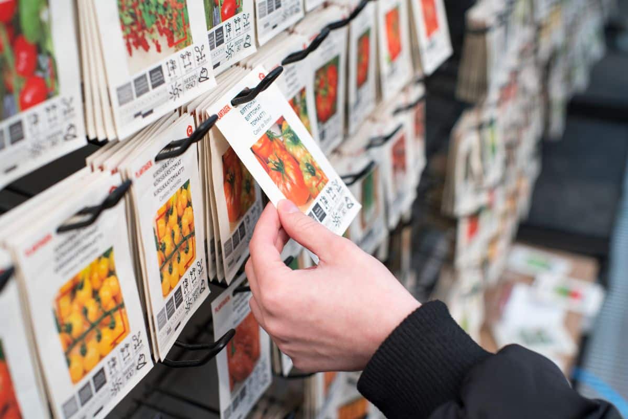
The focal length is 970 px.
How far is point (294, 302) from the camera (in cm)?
60.9
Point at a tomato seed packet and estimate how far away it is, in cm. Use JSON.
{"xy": [170, 231], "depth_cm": 60.1}
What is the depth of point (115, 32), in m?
0.535
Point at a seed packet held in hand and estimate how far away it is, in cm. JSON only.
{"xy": [283, 154], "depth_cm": 66.0}
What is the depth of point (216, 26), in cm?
62.3
